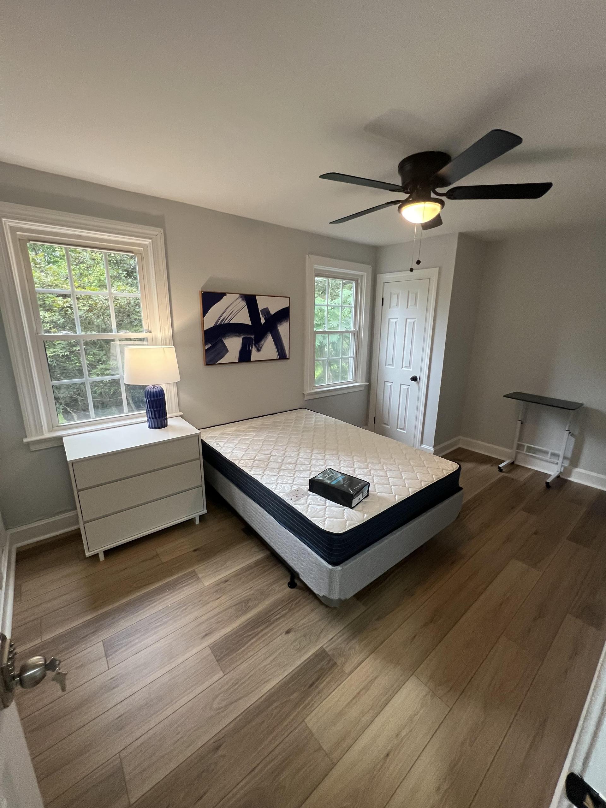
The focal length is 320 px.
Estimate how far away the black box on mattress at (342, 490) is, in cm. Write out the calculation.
Opposite edges: (311, 478), (365, 497)
Physical size ≈ 33.1 cm
Apparent size = √((365 − 311)² + (497 − 478)²) = 57 px
Distance = focal length × physical size / apparent size = 320 × 33.1 / 57 = 185.8 cm
